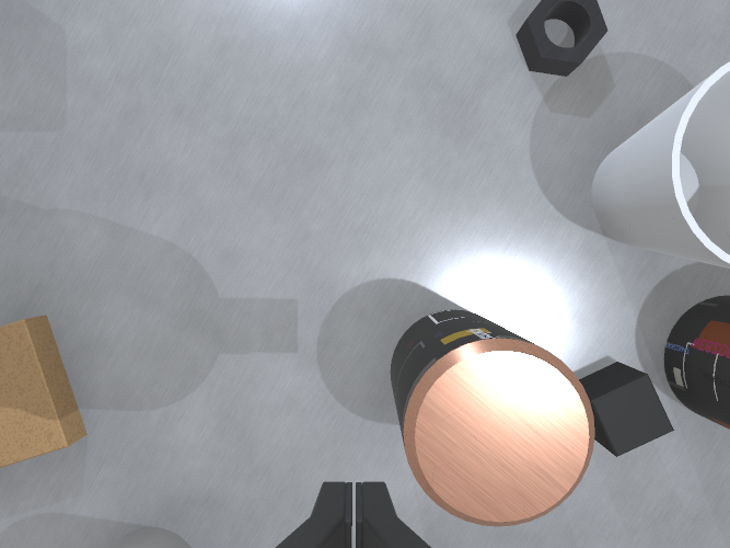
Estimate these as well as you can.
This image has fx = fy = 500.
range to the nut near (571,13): 28 centimetres
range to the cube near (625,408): 27 centimetres
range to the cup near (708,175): 28 centimetres
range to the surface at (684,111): 20 centimetres
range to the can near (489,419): 19 centimetres
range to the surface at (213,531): 30 centimetres
